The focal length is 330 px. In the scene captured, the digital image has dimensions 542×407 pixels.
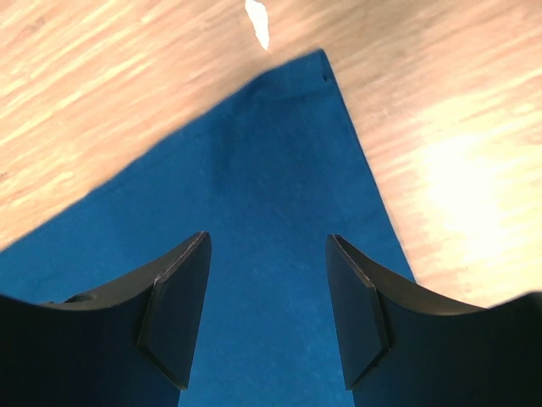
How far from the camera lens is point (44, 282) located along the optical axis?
10.53 inches

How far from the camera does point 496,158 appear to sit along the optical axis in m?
0.18

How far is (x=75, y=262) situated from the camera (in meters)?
0.26

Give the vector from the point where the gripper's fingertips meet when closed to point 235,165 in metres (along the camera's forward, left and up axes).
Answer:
(0.063, 0.021, 0.042)

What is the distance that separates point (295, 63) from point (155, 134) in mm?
102

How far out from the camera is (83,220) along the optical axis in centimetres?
24.6

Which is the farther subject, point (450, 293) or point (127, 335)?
point (450, 293)

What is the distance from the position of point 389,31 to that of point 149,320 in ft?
0.60

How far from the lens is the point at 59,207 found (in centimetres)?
24.8

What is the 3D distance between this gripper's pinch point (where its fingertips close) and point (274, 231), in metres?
0.07

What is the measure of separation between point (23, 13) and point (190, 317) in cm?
23.9

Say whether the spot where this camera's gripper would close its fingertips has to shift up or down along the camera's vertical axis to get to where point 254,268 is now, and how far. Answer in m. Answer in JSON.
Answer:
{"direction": "down", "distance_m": 0.026}

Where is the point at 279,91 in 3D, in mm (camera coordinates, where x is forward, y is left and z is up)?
(195, -4, 66)

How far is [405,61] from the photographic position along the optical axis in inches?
7.10

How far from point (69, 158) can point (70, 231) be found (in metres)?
0.06

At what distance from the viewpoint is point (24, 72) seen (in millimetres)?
229

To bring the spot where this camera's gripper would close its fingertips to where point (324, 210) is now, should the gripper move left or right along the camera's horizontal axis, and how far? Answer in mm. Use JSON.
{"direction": "right", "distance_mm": 35}

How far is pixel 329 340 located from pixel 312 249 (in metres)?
0.07

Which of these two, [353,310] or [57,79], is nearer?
[353,310]

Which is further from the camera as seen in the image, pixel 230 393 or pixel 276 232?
pixel 230 393

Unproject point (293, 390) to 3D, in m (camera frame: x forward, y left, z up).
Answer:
(0.242, -0.016, -0.138)

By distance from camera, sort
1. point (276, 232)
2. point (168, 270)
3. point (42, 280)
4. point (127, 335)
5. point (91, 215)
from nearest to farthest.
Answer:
1. point (127, 335)
2. point (168, 270)
3. point (276, 232)
4. point (91, 215)
5. point (42, 280)

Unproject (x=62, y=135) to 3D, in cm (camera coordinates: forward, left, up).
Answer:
(23.4, 15.0, 4.8)

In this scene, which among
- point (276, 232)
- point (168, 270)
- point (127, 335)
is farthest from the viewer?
point (276, 232)

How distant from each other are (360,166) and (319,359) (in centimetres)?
13.8

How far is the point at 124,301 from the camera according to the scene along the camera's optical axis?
0.07 meters

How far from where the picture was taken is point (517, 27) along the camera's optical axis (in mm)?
167
